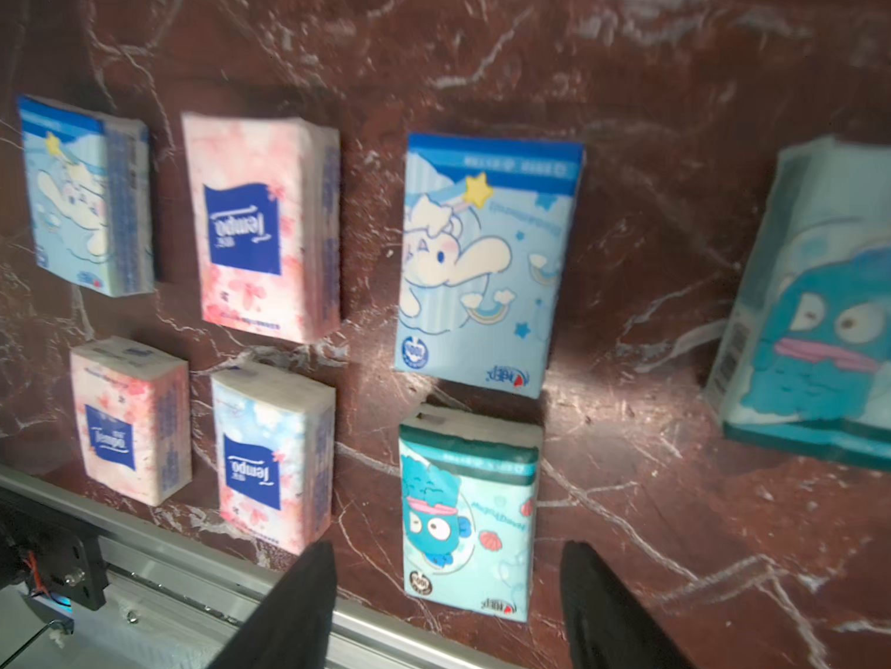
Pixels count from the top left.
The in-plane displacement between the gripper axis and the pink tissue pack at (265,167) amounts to 6.3cm to the left and 7.6cm up.
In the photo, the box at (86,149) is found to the left of the gripper.
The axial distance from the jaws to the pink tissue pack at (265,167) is 8.2cm.
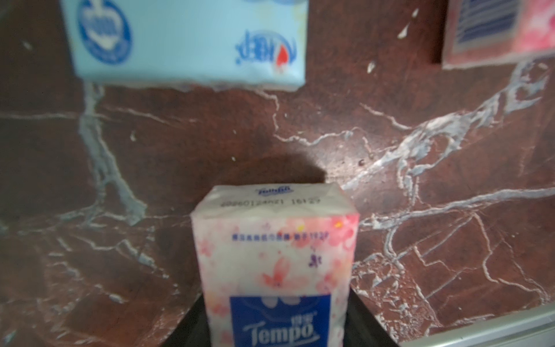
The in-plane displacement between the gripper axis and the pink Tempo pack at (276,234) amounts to 0.0cm to the left and 4.7cm up.
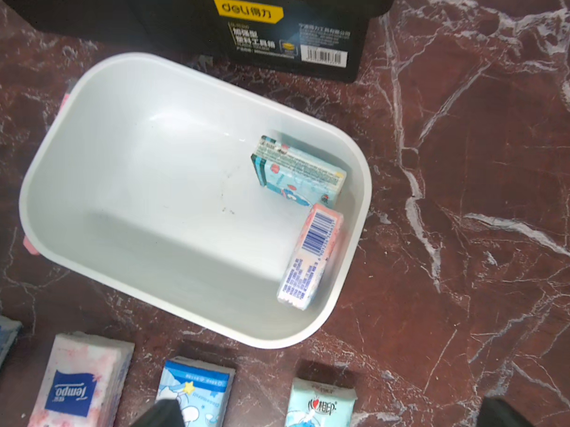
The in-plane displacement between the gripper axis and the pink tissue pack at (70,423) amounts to 19.8cm to the left and 13.8cm down.
